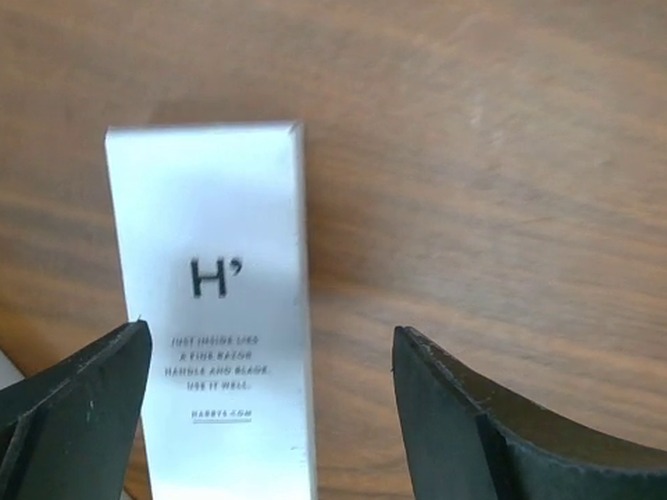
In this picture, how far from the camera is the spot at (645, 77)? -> 19.1 centimeters
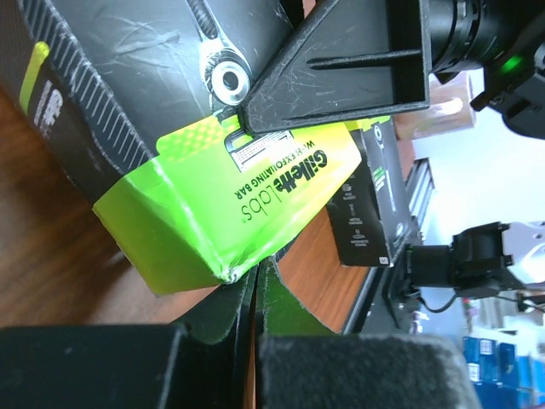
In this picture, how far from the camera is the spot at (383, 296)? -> 43.7 centimeters
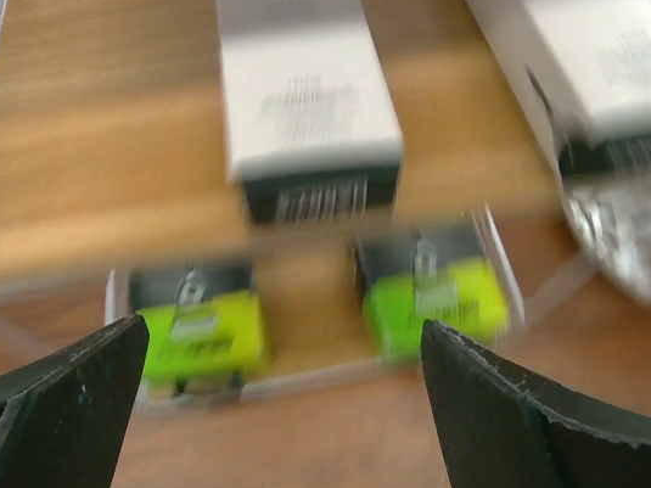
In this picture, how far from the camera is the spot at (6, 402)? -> 8.0 centimeters
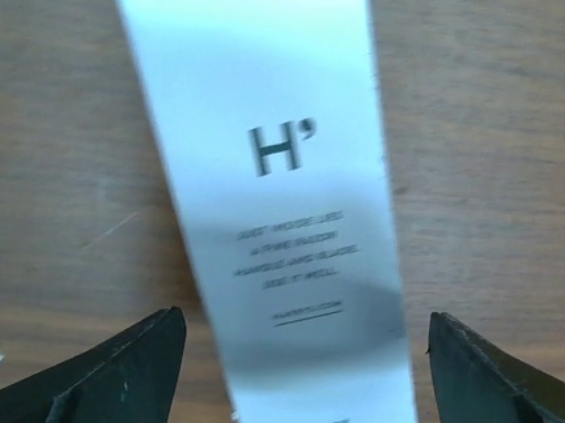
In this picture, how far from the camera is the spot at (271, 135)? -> 12.8 centimeters
